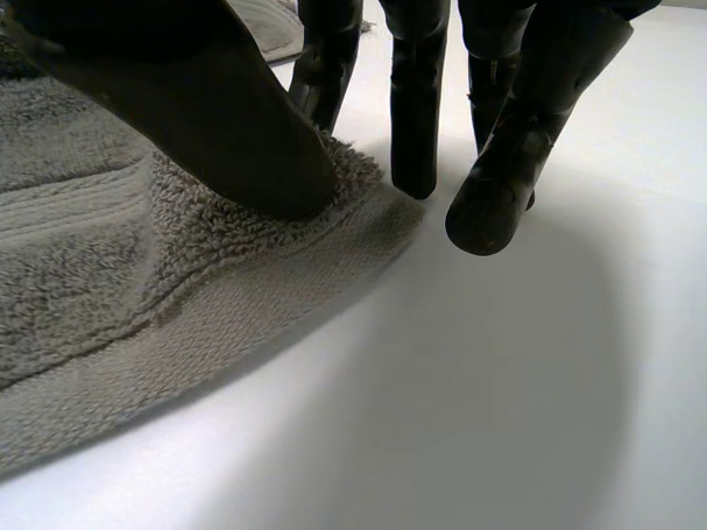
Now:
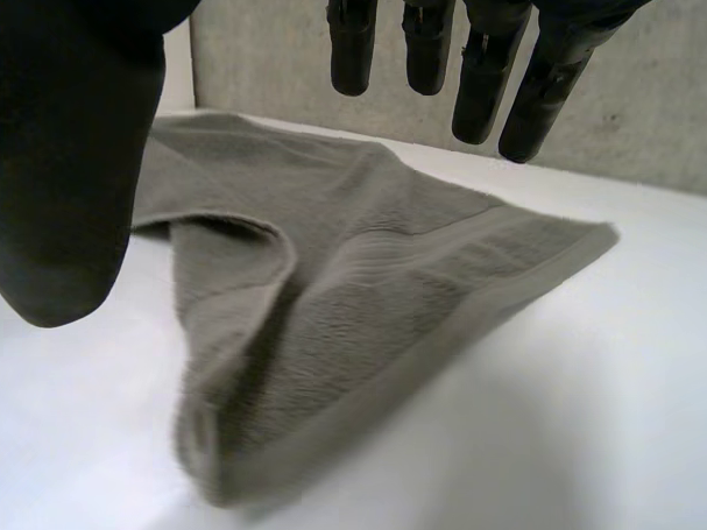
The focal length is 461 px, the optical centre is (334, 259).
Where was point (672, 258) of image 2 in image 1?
out of view
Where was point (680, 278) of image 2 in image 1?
out of view
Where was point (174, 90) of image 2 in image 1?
out of view
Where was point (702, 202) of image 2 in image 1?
out of view
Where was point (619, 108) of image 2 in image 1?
out of view
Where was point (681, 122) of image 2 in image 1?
out of view
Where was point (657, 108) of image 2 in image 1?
out of view
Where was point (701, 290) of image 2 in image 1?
out of view
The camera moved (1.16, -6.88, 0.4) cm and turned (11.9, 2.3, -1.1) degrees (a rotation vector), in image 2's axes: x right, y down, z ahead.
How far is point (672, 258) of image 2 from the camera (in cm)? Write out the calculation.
In image 1: out of view, so can't triangulate
Estimated depth ~ 36.3 cm
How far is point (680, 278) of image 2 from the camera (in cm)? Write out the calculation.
In image 1: out of view, so can't triangulate
Estimated depth ~ 32.5 cm
